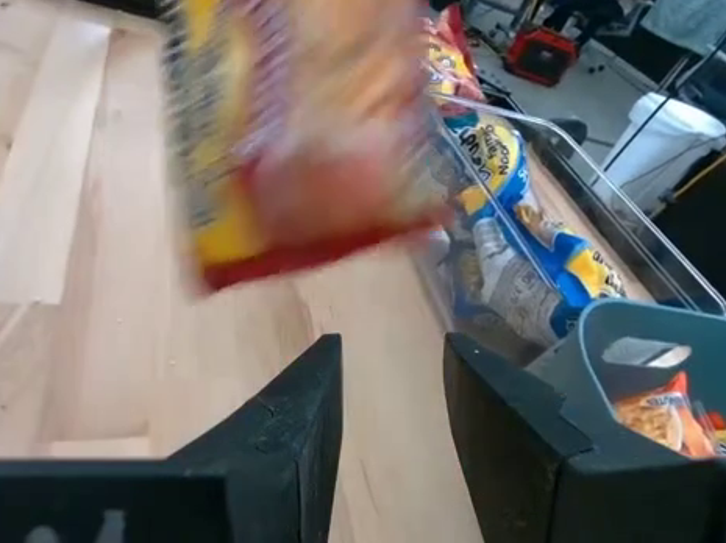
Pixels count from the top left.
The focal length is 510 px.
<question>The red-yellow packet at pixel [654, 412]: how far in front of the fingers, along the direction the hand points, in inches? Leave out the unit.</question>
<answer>4.0</answer>
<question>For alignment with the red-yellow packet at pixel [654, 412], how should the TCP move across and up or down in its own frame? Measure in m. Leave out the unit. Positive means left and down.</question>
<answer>-0.132, 0.092</answer>
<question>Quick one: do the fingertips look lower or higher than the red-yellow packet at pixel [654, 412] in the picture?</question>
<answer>higher</answer>
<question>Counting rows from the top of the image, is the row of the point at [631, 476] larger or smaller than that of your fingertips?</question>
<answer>larger</answer>
